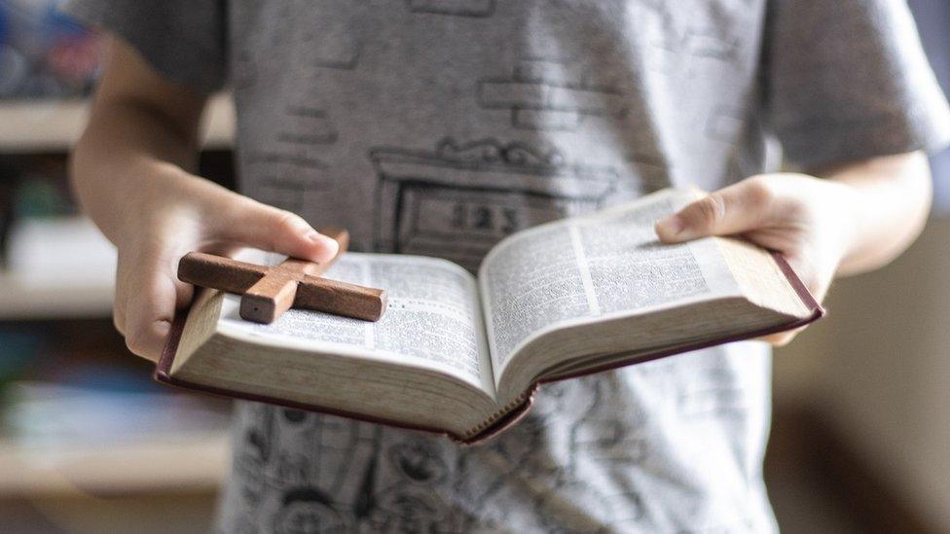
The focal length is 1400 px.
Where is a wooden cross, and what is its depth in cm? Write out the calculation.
Pixel: (283, 285)
Endpoints: (178, 271), (384, 299)
Size in the image = sqrt((384 - 178)**2 + (299 - 271)**2) = 208 px
True size ~ 8.1 cm
Distance = focal length * true size / size in the image = 1400 * 8.1 / 208 = 54.5 cm
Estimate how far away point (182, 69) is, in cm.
68.3
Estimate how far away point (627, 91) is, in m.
0.64
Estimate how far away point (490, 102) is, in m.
0.64
